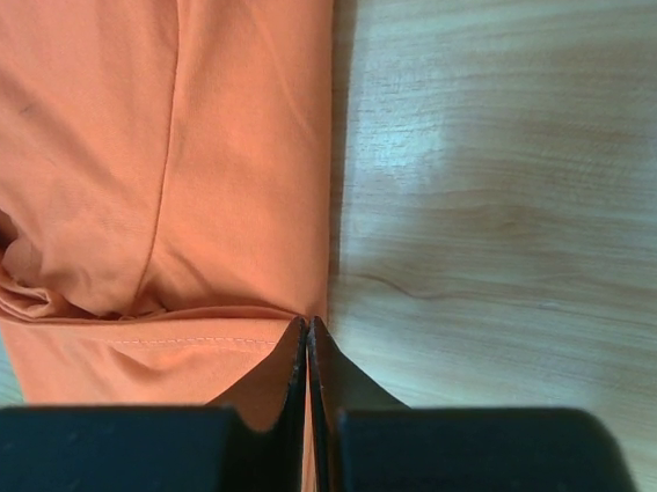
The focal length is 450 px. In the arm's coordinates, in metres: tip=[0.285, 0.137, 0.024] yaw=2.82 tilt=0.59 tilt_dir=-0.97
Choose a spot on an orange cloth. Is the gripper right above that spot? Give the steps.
Orange cloth: at (137, 184)
Where the gripper would land: (324, 312)
Offset right in the picture ≈ -0.060 m
Offset up in the picture ≈ 0.043 m
Picture right, in the arm's axes = (cos(yaw), sin(yaw)) = (cos(2.82), sin(2.82)) = (-0.949, 0.316)
Picture up, in the arm's axes = (-sin(yaw), cos(yaw)) = (-0.316, -0.949)
Move = offset right × picture right + offset up × picture up = -0.060 × (-0.949, 0.316) + 0.043 × (-0.316, -0.949) = (0.043, -0.060) m
Goal = tip + move = (0.285, 0.137) + (0.043, -0.060) = (0.328, 0.077) m
Length of the move = √(0.043² + (-0.060)²) = 0.074 m
Lined up (within 0.02 m)? 0.074 ≥ 0.02, so no
